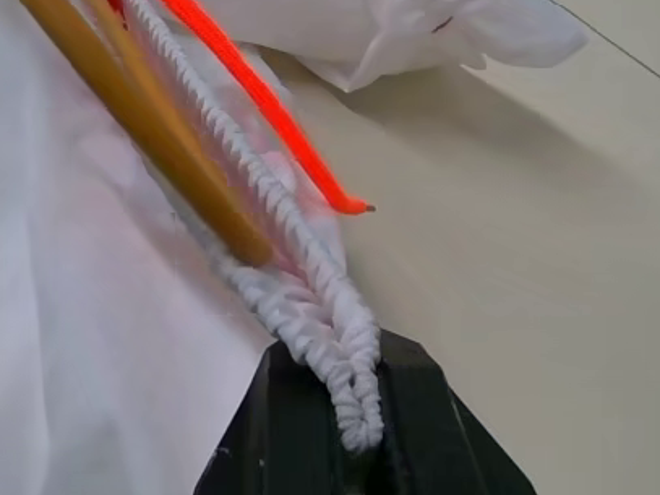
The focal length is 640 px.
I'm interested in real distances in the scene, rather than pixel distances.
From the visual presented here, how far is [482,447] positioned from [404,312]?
0.391 feet

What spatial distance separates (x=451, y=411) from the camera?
0.224 feet

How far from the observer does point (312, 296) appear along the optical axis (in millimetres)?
82

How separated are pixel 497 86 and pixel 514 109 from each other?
1.2cm

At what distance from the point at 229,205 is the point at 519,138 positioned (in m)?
0.176

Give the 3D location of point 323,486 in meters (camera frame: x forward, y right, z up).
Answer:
(0.060, -0.001, -0.023)

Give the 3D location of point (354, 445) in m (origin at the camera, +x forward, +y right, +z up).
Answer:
(0.067, 0.003, -0.021)

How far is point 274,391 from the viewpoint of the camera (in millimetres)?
67

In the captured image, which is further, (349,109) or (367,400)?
(349,109)

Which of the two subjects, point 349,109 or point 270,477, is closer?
point 270,477

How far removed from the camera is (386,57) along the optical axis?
22.1 cm

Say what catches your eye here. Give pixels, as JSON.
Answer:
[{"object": "orange-red cord", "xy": [232, 65]}]

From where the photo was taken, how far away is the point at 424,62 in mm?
224

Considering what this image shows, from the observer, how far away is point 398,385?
0.070 m

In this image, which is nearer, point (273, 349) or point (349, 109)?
point (273, 349)

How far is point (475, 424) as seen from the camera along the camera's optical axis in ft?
0.223

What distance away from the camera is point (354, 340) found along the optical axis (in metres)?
0.076
